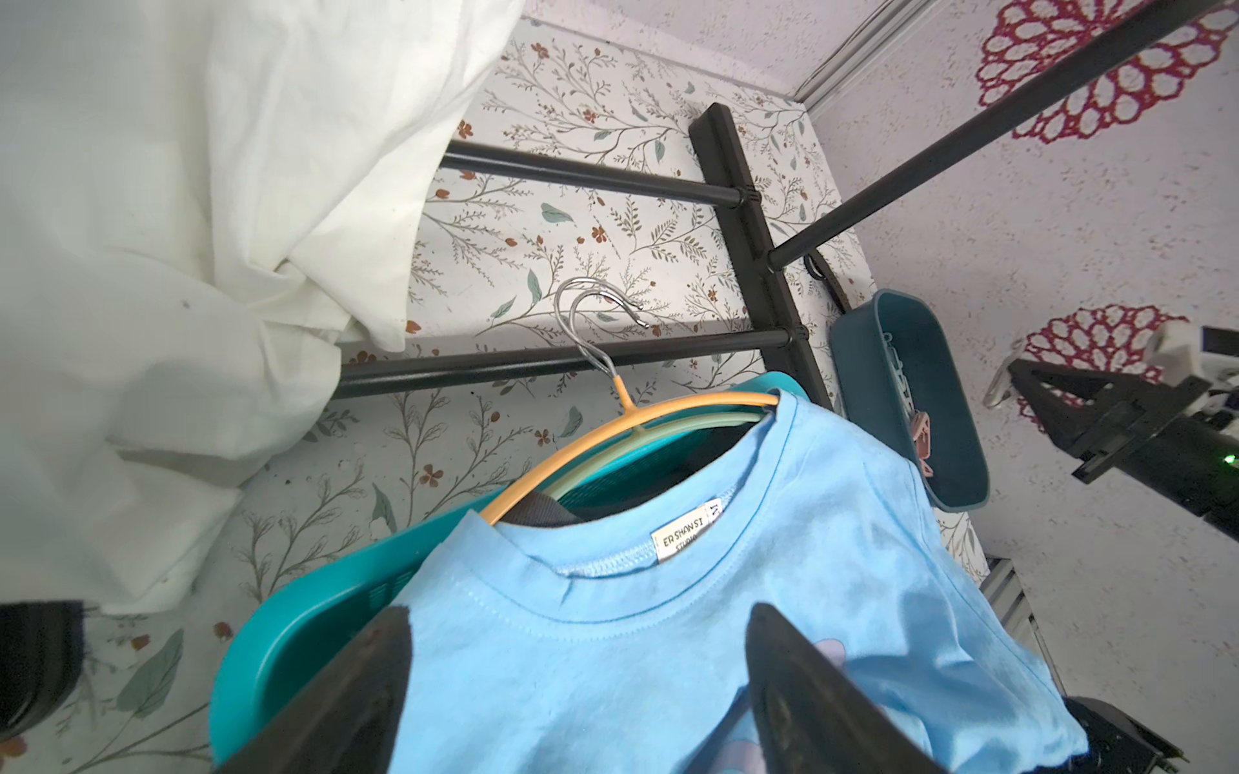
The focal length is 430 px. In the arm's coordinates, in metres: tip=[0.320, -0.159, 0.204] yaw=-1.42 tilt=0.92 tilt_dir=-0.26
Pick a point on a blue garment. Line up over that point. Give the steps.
Blue garment: at (578, 646)
Where the gripper would land: (493, 598)
Gap right in the picture ≈ 0.038 m
Gap up in the picture ≈ -0.019 m
Picture right, in the arm's axes = (cos(yaw), sin(yaw)) = (cos(-1.42), sin(-1.42)) = (0.150, -0.989)
Picture up, in the arm's axes = (-sin(yaw), cos(yaw)) = (0.989, 0.150)
Move = gap right × picture right + gap up × picture up = 0.038 × (0.150, -0.989) + (-0.019) × (0.989, 0.150) = (-0.013, -0.040) m
New position = tip + move = (0.320, -0.159) + (-0.013, -0.040) = (0.307, -0.199) m
Length of the move = √((-0.013)² + (-0.040)²) = 0.042 m
Already lined up (within 0.02 m)? 0.042 ≥ 0.02, so no
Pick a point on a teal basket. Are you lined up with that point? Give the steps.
Teal basket: at (307, 622)
Where the gripper would land: (493, 598)
Gap right in the picture ≈ -0.058 m
Gap up in the picture ≈ -0.006 m
Picture right, in the arm's axes = (cos(yaw), sin(yaw)) = (cos(-1.42), sin(-1.42)) = (0.150, -0.989)
Picture up, in the arm's axes = (-sin(yaw), cos(yaw)) = (0.989, 0.150)
Move = gap right × picture right + gap up × picture up = -0.058 × (0.150, -0.989) + (-0.006) × (0.989, 0.150) = (-0.015, 0.056) m
New position = tip + move = (0.320, -0.159) + (-0.015, 0.056) = (0.305, -0.103) m
Length of the move = √((-0.015)² + 0.056²) = 0.058 m
Lined up (within 0.02 m)? 0.058 ≥ 0.02, so no
